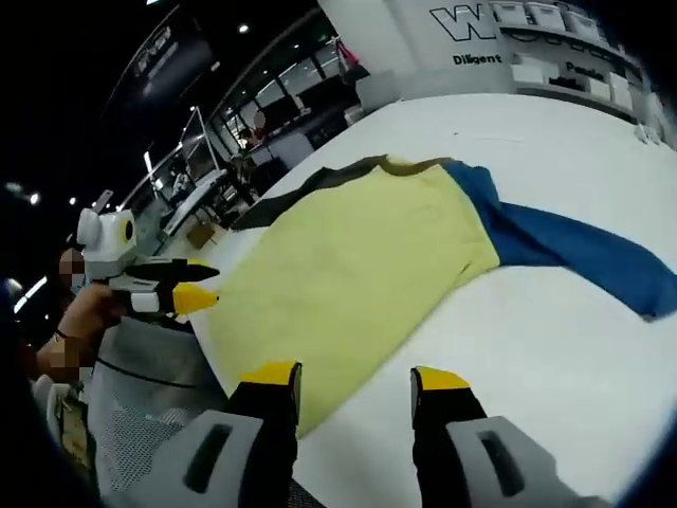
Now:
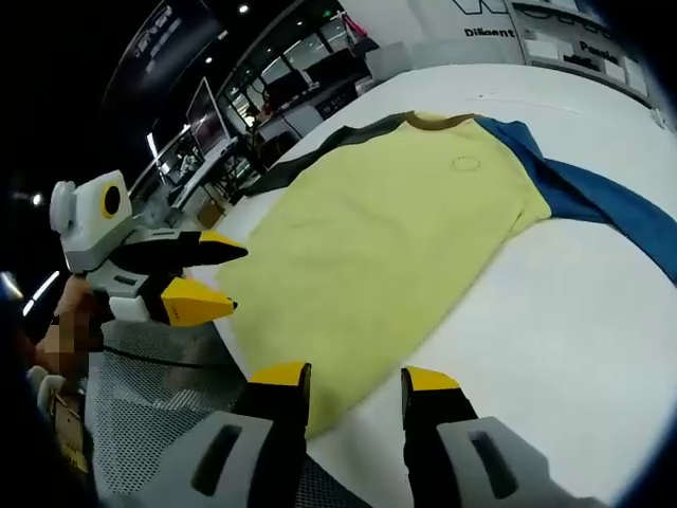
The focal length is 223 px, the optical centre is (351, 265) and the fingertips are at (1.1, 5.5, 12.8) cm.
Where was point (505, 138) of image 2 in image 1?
[466, 185]
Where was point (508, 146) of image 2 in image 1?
[467, 194]
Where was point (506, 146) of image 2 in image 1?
[465, 194]
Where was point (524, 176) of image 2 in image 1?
[478, 226]
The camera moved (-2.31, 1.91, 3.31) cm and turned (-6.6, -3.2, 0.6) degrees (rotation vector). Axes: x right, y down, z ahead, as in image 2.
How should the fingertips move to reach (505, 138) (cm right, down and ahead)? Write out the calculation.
In image 1: (466, 185)
Lens distortion: too large to triangulate
Depth ≈ 17.8 cm
Right of the camera ≈ 17.5 cm
Down from the camera ≈ -14.5 cm
Offset = (right, down, depth) - fingertips = (17.5, -14.5, 17.8) - (1.1, 5.5, 12.8) = (16.4, -20.0, 5.0) cm
Between the fingers? no
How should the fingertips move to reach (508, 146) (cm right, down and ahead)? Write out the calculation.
In image 1: (467, 194)
Lens distortion: too large to triangulate
Depth ≈ 17.1 cm
Right of the camera ≈ 16.9 cm
Down from the camera ≈ -12.8 cm
Offset = (right, down, depth) - fingertips = (16.9, -12.8, 17.1) - (1.1, 5.5, 12.8) = (15.8, -18.3, 4.3) cm
Between the fingers? no
